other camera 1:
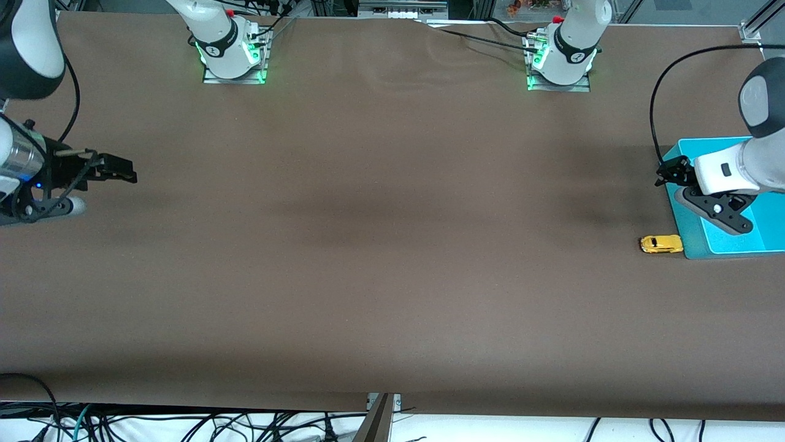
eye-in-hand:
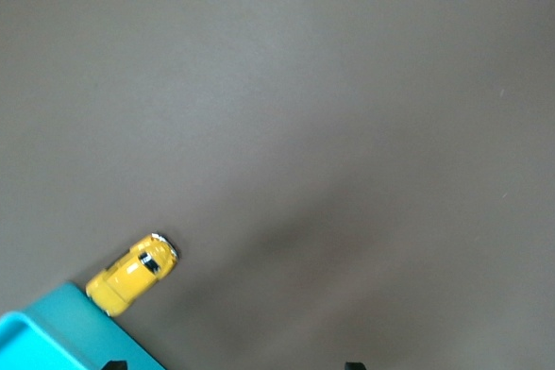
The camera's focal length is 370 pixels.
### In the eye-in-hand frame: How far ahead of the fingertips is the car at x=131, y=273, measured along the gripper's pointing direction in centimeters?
22.1

